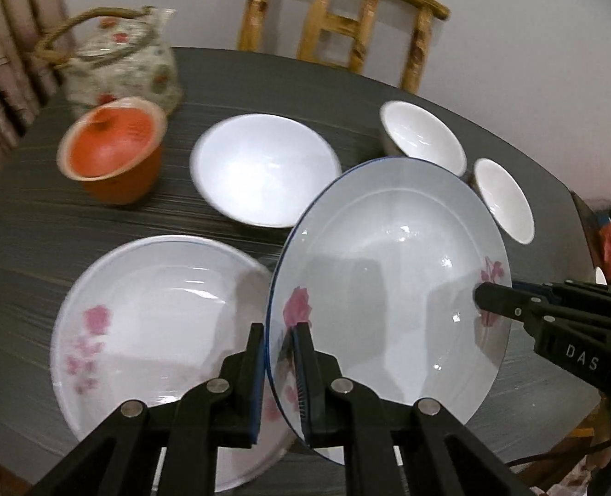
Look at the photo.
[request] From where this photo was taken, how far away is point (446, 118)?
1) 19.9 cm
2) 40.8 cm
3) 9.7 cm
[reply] 2
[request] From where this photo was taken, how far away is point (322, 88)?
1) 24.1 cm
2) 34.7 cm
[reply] 2
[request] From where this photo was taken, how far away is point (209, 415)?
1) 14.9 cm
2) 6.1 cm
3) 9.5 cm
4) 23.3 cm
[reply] 2
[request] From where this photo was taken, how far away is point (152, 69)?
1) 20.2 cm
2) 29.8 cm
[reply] 1
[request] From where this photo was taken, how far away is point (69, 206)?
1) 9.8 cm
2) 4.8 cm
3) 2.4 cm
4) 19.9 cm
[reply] 4
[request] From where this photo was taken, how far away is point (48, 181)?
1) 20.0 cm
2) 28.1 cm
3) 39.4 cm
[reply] 1
